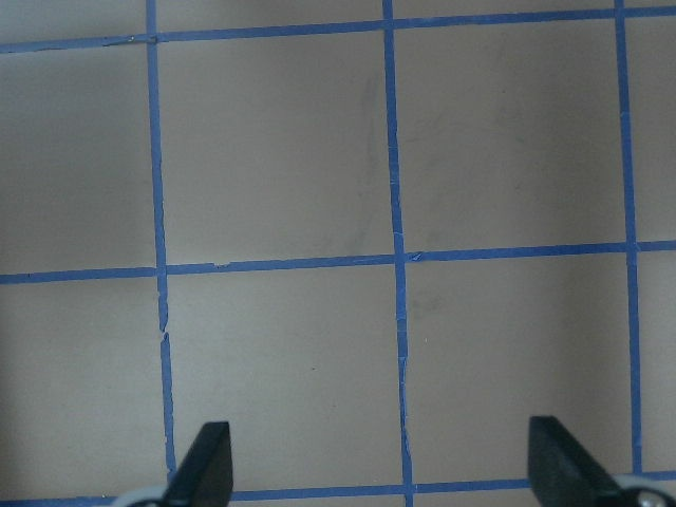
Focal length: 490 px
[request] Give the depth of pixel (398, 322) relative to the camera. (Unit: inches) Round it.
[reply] 20 in
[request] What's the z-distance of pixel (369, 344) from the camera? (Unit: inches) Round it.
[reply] 20 in
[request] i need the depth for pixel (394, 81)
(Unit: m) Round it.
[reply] 0.50 m
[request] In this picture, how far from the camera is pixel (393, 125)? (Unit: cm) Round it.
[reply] 50 cm
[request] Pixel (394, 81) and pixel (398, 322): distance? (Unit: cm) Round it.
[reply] 25 cm
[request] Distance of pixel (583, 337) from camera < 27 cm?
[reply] no
